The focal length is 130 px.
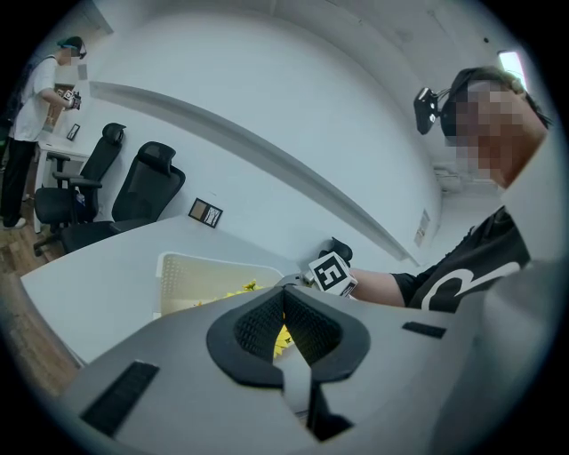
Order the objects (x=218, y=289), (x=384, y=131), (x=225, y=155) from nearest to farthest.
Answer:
(x=218, y=289) < (x=225, y=155) < (x=384, y=131)

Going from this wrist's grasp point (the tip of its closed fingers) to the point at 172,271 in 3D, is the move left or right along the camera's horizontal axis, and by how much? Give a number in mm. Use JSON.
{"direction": "left", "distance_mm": 258}

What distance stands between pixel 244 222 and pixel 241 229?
2.50 inches

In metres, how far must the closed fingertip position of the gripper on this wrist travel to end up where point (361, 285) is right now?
0.275

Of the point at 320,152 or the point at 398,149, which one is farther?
the point at 398,149

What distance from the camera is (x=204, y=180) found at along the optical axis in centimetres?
88.2

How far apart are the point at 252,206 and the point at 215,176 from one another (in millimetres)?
361

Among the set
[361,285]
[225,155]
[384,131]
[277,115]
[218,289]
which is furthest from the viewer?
[384,131]

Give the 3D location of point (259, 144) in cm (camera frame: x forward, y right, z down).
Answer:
(88.3, -17.6, -57.9)

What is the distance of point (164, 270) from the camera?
0.724 feet

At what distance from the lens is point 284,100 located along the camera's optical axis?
754 mm

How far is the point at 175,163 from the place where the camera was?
792mm

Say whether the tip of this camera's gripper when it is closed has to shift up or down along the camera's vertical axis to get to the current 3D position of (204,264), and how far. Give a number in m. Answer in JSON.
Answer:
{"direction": "down", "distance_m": 0.047}

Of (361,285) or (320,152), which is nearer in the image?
(361,285)

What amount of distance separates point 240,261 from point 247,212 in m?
0.441

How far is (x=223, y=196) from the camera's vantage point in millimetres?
940

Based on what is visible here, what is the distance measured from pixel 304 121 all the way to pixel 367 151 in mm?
639

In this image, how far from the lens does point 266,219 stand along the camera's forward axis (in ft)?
3.453

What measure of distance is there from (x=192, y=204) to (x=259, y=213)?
0.518 metres

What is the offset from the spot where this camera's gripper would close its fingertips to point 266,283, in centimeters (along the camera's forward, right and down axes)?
(32.8, -6.7, 15.2)

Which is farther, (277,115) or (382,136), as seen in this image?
(382,136)

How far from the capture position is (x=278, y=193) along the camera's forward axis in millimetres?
1032

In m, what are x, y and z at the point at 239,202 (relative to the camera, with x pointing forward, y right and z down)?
(0.977, -0.330, -0.164)

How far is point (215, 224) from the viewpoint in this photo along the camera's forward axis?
94.8 cm

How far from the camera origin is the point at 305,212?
3.668 feet

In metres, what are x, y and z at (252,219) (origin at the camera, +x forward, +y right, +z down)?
(1.025, -0.244, -0.037)

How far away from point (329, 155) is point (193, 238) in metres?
1.055
